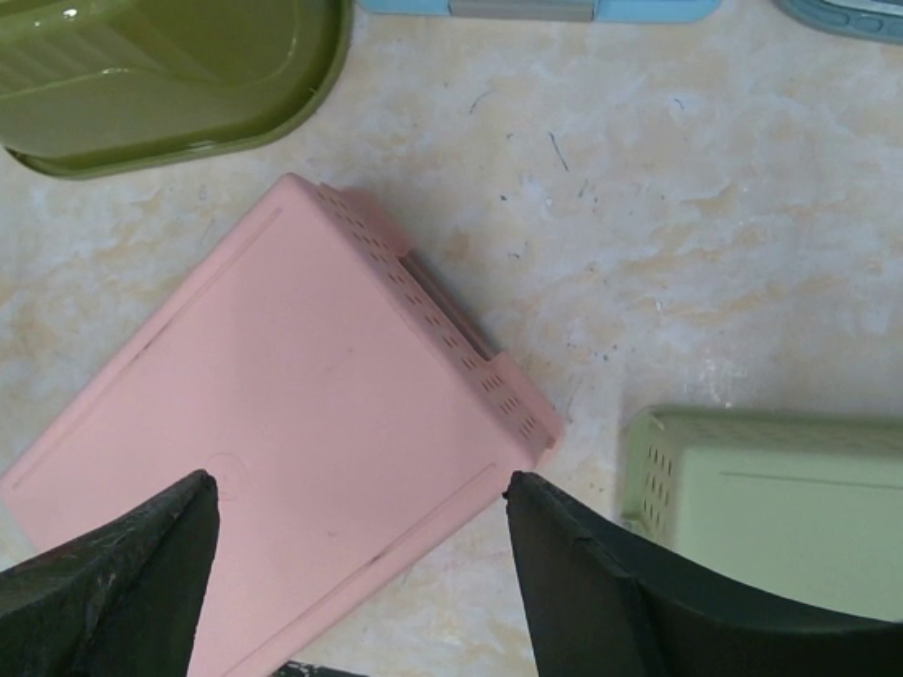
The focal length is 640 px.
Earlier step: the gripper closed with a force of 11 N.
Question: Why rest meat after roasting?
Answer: Resting lets the juices settle back through the meat so it stays moist when sliced.

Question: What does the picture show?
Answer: A wrist or gripper camera view looks down past two dark gripper fingers at an upside-down pink basket, with green and blue plastic items around it on a marbled beige surface.

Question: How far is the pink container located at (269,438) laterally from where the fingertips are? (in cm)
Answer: Left 5.4 centimeters.

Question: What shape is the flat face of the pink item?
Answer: Rectangular

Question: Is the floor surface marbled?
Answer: Yes, it is.

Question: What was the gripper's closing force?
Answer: 11 N

